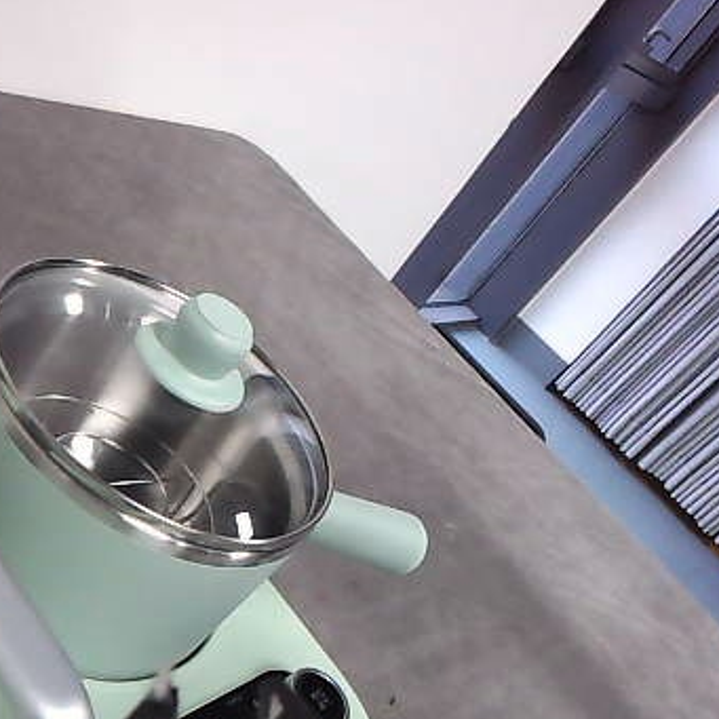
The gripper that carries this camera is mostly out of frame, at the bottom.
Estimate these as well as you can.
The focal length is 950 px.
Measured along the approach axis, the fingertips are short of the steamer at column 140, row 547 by 198 mm.
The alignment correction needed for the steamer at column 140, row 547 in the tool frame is 29 mm to the left and 66 mm down.
